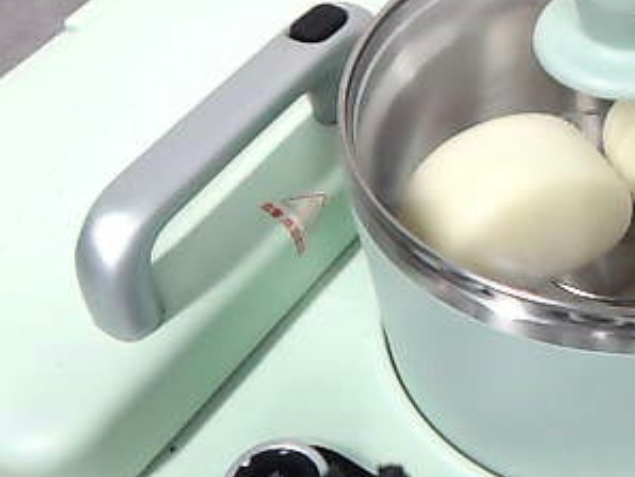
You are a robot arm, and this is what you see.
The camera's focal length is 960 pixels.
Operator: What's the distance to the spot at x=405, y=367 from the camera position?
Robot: approx. 0.288 m
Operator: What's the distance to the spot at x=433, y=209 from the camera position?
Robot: approx. 0.265 m
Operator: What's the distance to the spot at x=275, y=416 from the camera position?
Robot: approx. 0.308 m
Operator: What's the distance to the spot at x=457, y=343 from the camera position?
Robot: approx. 0.241 m
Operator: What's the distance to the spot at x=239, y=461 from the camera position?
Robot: approx. 0.277 m
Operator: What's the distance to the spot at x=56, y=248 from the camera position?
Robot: approx. 0.330 m
